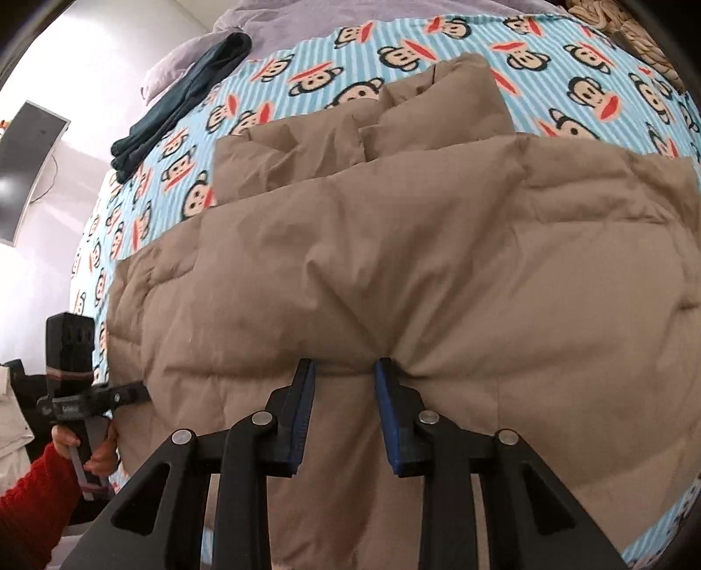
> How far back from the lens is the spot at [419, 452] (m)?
Roughly 0.068 meters from the viewpoint.
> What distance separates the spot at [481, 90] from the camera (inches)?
Roughly 5.1 inches from the viewpoint.
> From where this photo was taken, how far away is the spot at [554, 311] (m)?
Roughly 0.097 meters from the viewpoint.
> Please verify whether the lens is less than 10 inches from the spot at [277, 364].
Yes
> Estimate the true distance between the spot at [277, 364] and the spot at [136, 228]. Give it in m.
Close to 0.426 meters.
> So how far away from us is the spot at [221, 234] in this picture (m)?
The spot at [221, 234] sits about 0.150 meters away.
